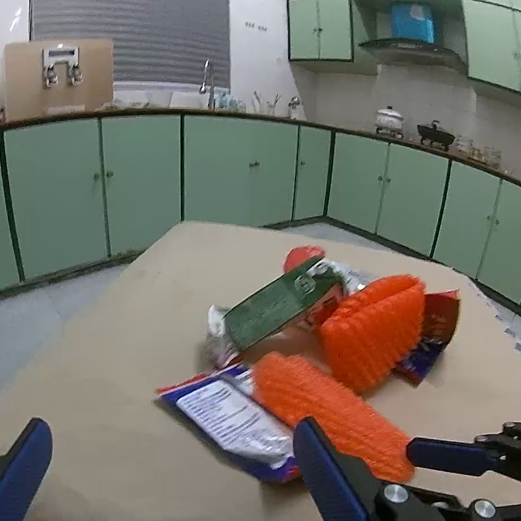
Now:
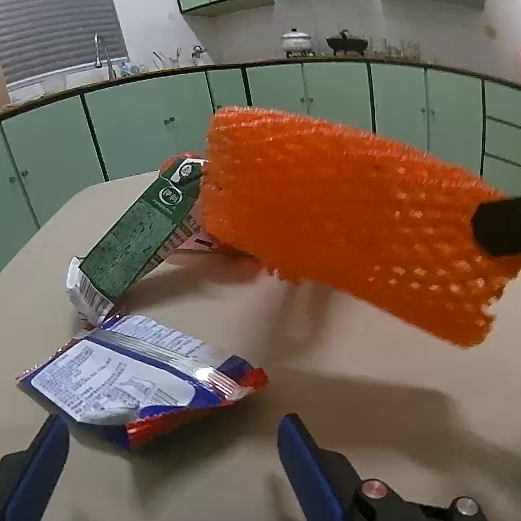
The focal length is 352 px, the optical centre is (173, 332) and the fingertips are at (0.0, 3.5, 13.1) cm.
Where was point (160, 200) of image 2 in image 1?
[295, 286]
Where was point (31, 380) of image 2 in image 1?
[175, 400]
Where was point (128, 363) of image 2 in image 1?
[262, 414]
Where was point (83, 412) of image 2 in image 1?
[230, 443]
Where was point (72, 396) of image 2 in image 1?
[218, 427]
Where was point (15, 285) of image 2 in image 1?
[135, 307]
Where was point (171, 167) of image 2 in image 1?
[308, 260]
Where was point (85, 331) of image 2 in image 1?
[215, 369]
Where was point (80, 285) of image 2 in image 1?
[223, 334]
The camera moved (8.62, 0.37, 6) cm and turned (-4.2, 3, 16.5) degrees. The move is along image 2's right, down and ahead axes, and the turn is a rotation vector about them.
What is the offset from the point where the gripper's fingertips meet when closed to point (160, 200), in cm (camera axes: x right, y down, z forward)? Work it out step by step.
In image 1: (295, 286)
Lens distortion: too large to triangulate
Estimated depth ≈ 22.4 cm
Right of the camera ≈ -0.9 cm
Down from the camera ≈ -8.8 cm
Offset = (right, down, depth) − fingertips = (-0.9, -8.8, 22.4) − (0.0, 3.5, 13.1) = (-0.9, -12.3, 9.3) cm
If I closed now, would that point be between the fingertips? no
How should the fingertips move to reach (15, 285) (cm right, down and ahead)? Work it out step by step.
In image 1: (135, 307)
Lens distortion: too large to triangulate
Estimated depth ≈ 32.7 cm
Right of the camera ≈ -15.9 cm
Down from the camera ≈ -4.7 cm
Offset = (right, down, depth) − fingertips = (-15.9, -4.7, 32.7) − (0.0, 3.5, 13.1) = (-15.9, -8.2, 19.6) cm
If I closed now, would that point be between the fingertips? no
